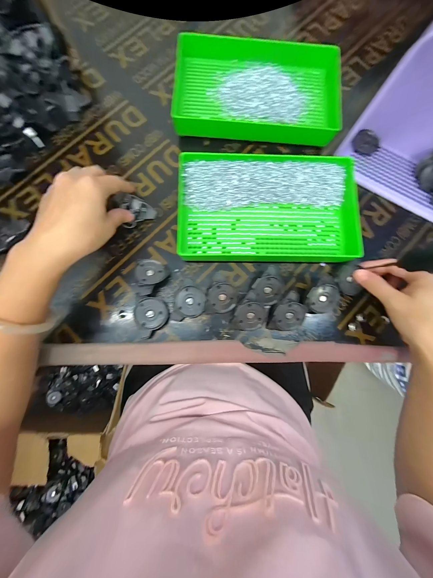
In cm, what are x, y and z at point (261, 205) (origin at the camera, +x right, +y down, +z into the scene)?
(6.7, -12.4, 31.1)

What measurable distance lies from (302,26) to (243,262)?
44.9 centimetres

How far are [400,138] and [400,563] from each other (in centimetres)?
51.1

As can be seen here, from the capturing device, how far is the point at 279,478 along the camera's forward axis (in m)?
0.208

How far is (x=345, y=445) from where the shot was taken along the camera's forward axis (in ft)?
3.038

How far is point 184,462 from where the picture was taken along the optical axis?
218mm

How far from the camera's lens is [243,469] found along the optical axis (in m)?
0.220

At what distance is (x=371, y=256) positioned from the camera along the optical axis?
0.318 metres

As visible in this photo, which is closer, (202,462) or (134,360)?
(202,462)

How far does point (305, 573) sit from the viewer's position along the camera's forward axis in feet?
0.481

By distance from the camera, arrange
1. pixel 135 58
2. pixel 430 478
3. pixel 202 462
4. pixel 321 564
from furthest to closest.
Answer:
1. pixel 135 58
2. pixel 430 478
3. pixel 202 462
4. pixel 321 564

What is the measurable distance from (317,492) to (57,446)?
2.799 feet

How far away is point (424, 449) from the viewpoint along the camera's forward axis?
24.9 cm

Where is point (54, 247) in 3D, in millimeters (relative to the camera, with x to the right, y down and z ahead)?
(-150, -39, 195)

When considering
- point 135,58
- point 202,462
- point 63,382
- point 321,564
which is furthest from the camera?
point 63,382

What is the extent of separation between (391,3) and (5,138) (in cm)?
69.9

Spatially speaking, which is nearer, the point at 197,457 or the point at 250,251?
the point at 197,457

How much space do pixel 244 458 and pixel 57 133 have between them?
0.523 metres

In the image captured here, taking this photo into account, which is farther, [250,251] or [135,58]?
[135,58]

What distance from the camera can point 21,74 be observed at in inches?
11.91

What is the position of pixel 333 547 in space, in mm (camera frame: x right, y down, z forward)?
(92, 202, 165)

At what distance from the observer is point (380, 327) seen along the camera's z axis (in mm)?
302

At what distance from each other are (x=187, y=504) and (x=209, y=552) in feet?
0.110
